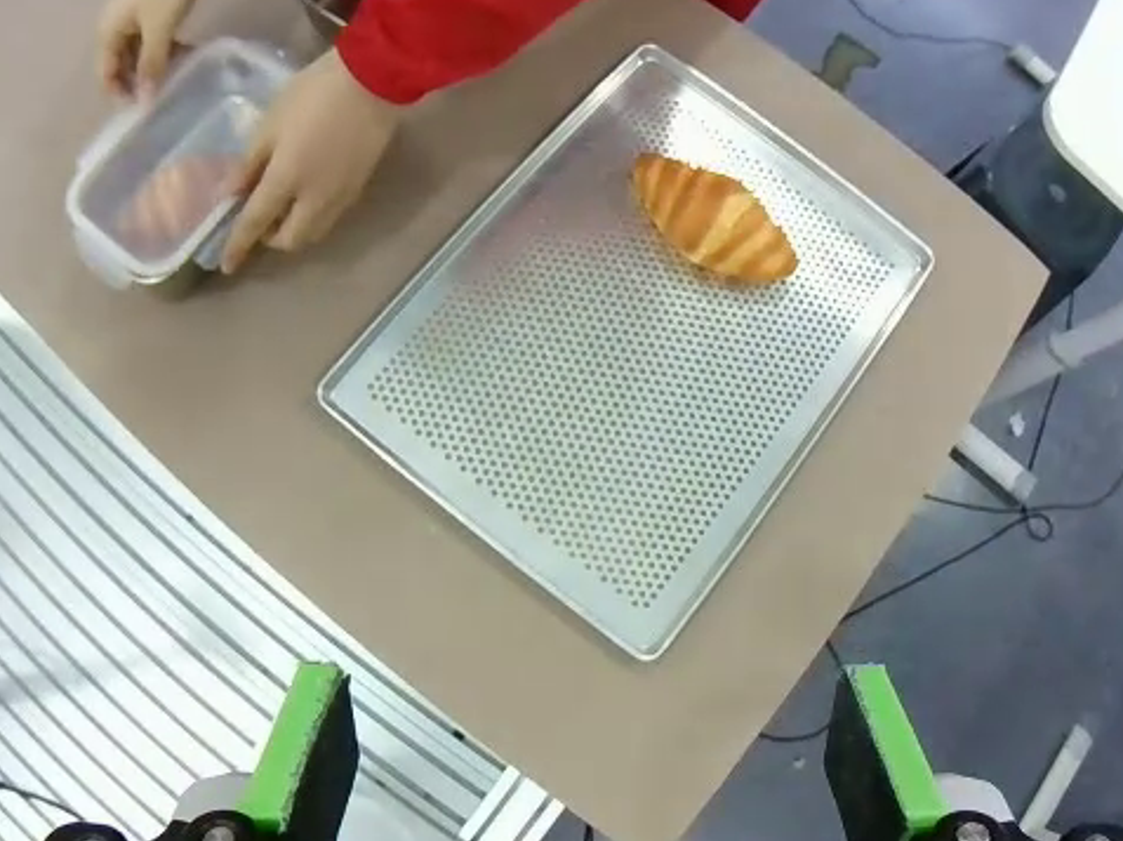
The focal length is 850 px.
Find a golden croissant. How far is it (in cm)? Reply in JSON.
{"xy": [705, 215], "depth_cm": 60.8}
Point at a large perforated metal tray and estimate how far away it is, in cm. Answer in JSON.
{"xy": [606, 408], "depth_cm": 61.7}
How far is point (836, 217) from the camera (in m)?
0.669
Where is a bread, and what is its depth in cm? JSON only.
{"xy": [182, 191], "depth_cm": 57.1}
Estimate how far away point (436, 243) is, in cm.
63.1
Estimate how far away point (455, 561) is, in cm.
58.5
